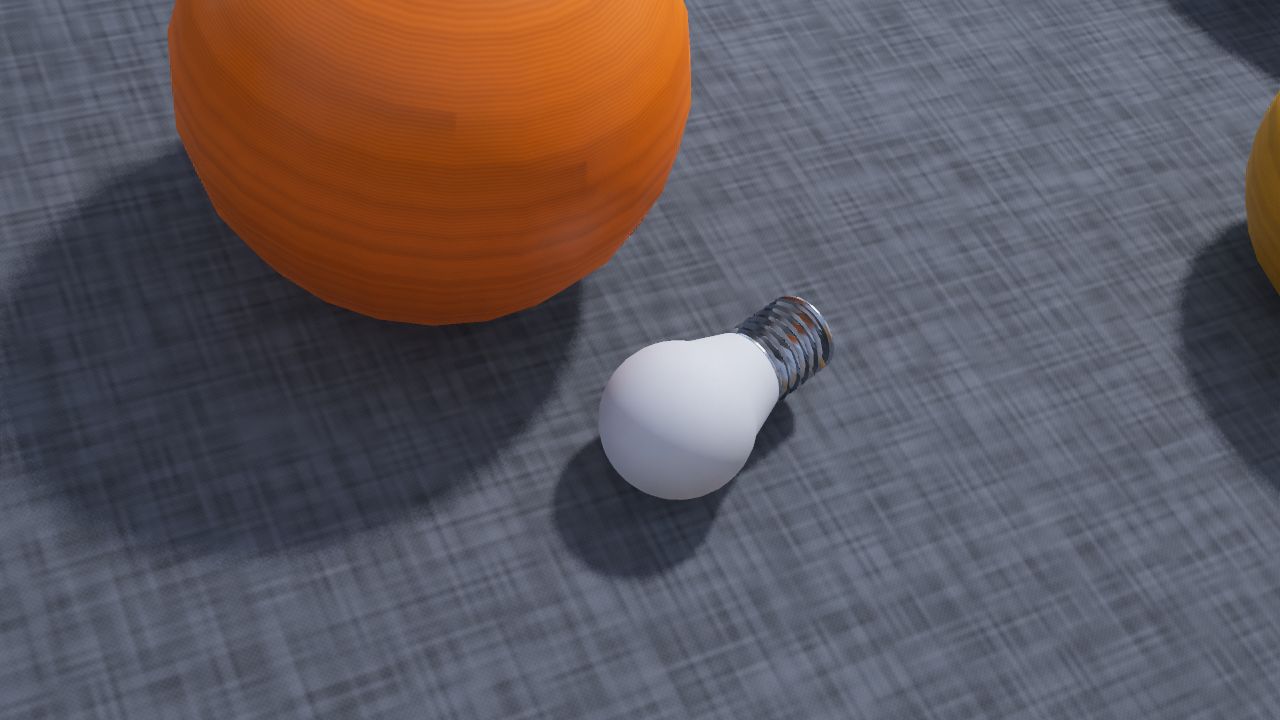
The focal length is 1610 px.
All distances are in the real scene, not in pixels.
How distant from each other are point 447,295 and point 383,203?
0.066 feet

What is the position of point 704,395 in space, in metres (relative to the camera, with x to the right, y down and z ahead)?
(0.009, 0.005, 0.234)

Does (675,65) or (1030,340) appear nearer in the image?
(675,65)

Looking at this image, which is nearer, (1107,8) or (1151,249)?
(1151,249)

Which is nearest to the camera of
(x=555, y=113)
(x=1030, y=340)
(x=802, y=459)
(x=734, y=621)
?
(x=555, y=113)

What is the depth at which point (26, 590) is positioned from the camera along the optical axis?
0.732ft

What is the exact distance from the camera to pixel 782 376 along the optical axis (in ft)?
0.823

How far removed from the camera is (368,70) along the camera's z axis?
0.210 metres

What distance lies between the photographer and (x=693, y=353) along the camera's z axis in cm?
23.9

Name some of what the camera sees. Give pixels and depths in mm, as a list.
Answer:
- bulb (707,399): 234 mm

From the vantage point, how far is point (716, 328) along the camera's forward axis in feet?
0.899

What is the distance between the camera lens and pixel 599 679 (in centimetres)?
23.0

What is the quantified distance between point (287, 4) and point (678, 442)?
0.082m

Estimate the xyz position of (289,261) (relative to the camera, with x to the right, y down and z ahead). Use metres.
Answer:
(-0.051, -0.014, 0.232)

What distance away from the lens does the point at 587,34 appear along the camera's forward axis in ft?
0.715

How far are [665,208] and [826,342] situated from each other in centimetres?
4.8

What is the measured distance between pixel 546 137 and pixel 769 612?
0.079 m

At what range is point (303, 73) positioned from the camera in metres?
0.211
